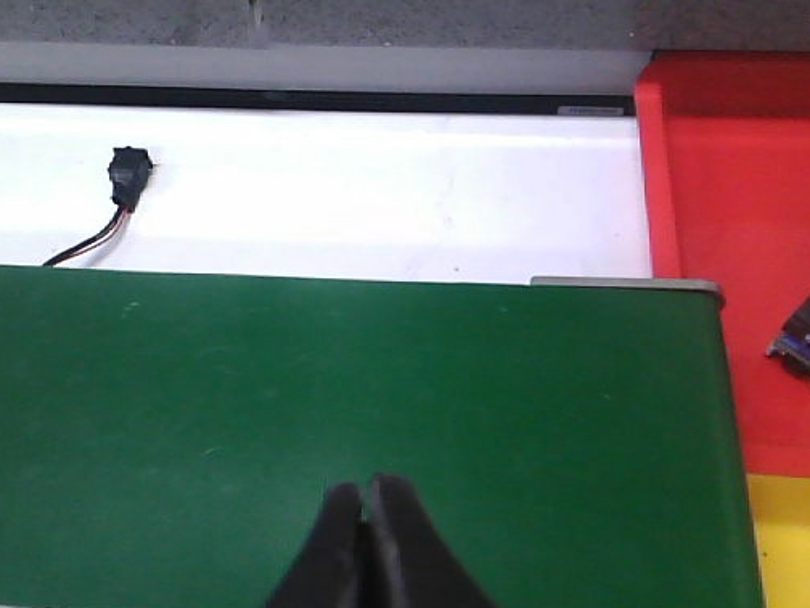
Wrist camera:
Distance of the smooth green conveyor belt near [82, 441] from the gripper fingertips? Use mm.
Approximately 229 millimeters.

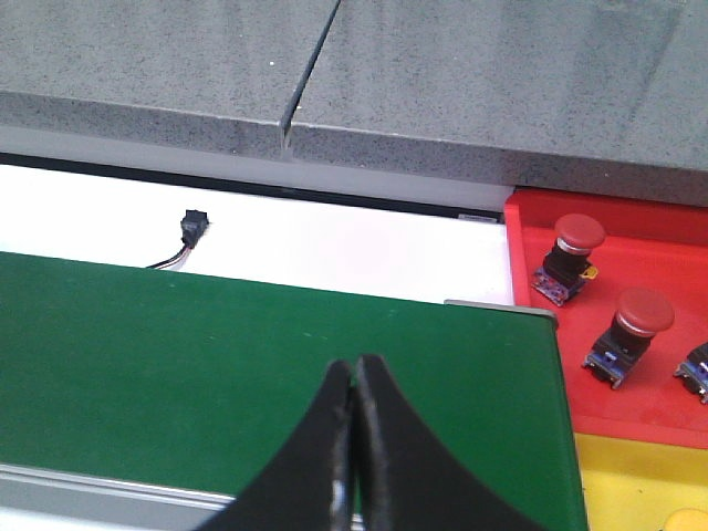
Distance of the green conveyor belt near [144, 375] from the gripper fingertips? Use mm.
Approximately 258 millimeters.

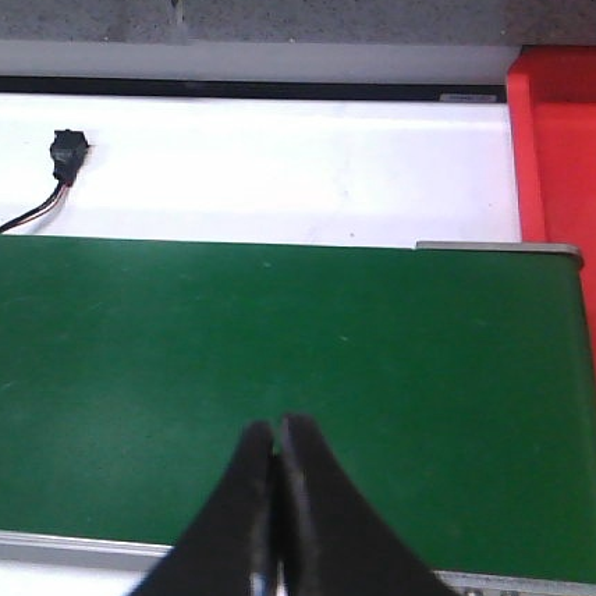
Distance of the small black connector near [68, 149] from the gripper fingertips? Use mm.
Approximately 399 millimeters.

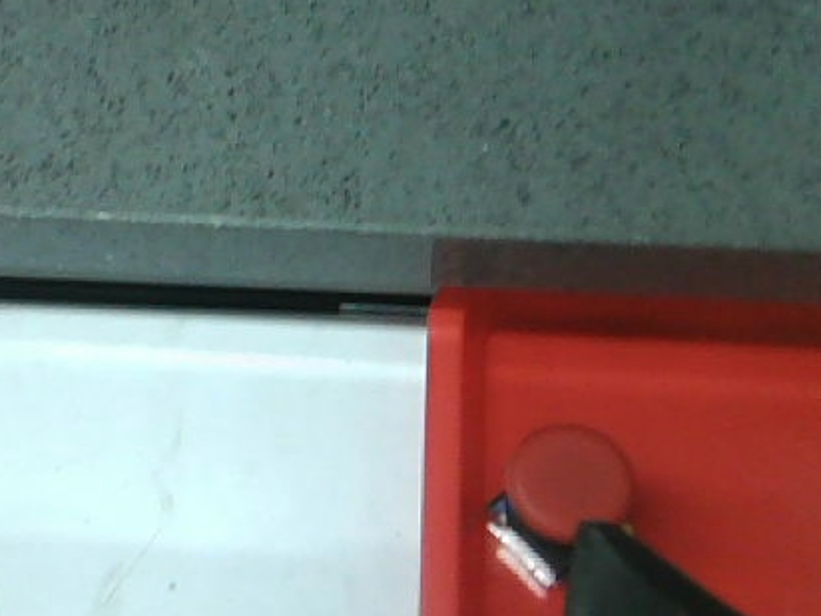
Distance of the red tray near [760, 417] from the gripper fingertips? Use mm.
Approximately 315 millimeters.

